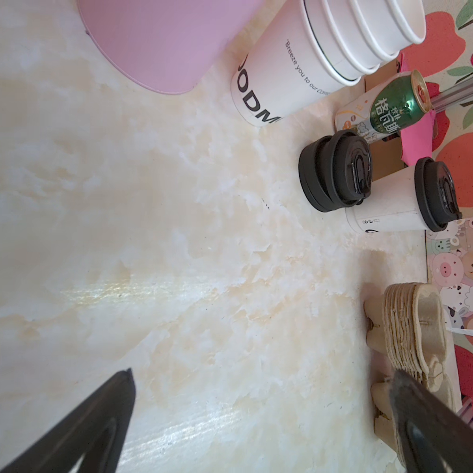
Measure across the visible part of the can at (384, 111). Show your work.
Physical span ~ 6.4 cm
Endpoints: (371, 89), (396, 132)
Span in pixels = sqrt((396 - 371)**2 + (132 - 89)**2) = 50 px
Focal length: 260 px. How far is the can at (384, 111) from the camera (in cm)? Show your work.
Distance = focal length * physical span / span in pixels = 260 * 6.4 / 50 = 33.3 cm
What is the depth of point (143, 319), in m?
0.195
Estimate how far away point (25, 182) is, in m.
0.162
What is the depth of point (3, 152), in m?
0.158
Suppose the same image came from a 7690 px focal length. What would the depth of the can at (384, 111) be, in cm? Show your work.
Distance = focal length * physical span / span in pixels = 7690 * 6.4 / 50 = 984.3 cm
